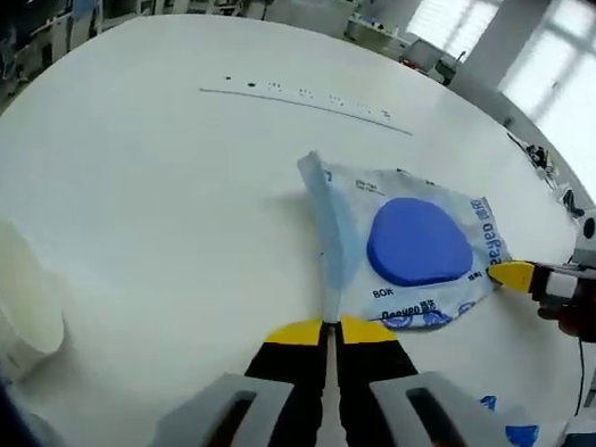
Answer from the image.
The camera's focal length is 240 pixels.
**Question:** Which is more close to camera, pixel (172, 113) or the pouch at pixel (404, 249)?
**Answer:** the pouch at pixel (404, 249)

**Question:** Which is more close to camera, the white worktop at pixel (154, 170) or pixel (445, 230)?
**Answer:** the white worktop at pixel (154, 170)

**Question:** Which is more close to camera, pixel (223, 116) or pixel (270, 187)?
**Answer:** pixel (270, 187)

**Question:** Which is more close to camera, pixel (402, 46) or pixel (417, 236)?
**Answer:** pixel (417, 236)

